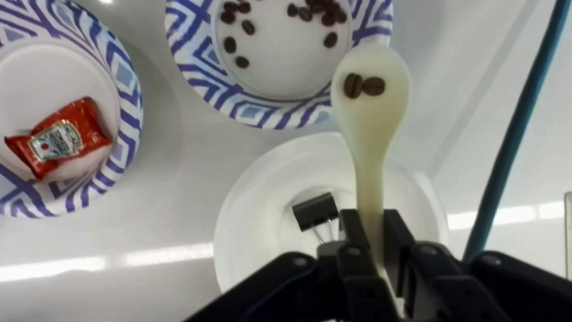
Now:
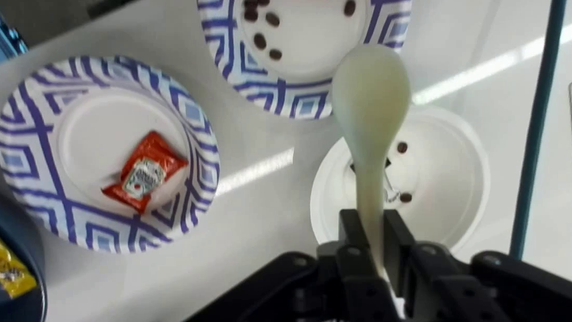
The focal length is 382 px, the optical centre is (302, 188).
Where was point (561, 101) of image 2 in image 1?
[552, 210]
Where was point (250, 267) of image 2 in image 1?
[140, 295]
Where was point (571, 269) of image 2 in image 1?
out of view
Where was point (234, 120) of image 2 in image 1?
[178, 115]
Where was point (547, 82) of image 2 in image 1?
[515, 133]
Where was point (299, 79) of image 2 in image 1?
[259, 93]
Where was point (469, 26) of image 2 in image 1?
[453, 94]
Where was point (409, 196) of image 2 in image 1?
hidden
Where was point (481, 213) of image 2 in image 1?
hidden
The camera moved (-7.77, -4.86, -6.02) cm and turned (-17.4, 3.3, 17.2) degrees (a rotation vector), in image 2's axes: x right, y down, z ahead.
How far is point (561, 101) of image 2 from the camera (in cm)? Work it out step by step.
In image 1: (552, 210)
Lens distortion: small
Corrected for the turn = (552, 210) rotated by (17.4, -3.3, -17.2) degrees = (513, 20)
Parallax in y = 20 - 101 = -81 px
Pixels from centre = 20 - 188 = -168 px
Depth = (focal length * move down - pixels from centre * move ahead) / parallax = (382 * (-4.86) - (-168) * (-6.02)) / (-81) = (-1856.52 - 1011.36) / (-81) = -2867.88 / (-81) = 35.4 cm
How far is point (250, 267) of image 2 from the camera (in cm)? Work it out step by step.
In image 1: (140, 295)
Lens distortion: small
Corrected for the turn = (140, 295) rotated by (17.4, -3.3, -17.2) degrees = (144, 224)
Parallax in x = 144 - 250 = -106 px
Pixels from centre = 144 - 302 = -158 px
Depth = (focal length * move right - pixels from centre * move ahead) / parallax = (382 * (-7.77) - (-158) * (-6.02)) / (-106) = (-2968.14 - 951.16) / (-106) = -3919.3 / (-106) = 37.0 cm
